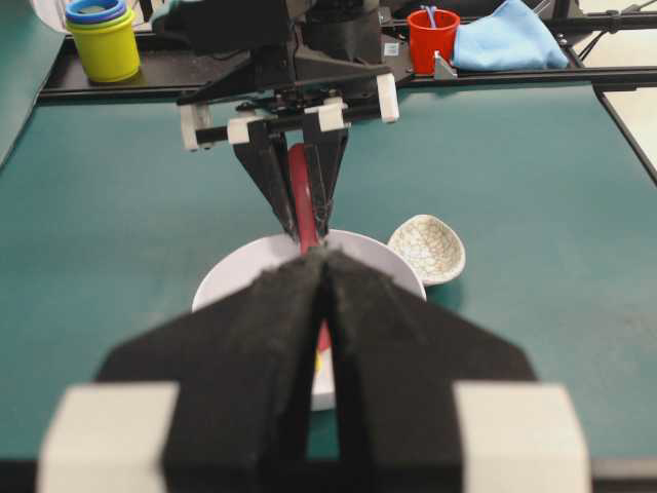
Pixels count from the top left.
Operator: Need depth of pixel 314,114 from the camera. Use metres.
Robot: 0.39
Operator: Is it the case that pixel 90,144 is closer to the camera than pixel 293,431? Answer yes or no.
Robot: No
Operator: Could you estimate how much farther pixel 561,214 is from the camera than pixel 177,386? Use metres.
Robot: 0.52
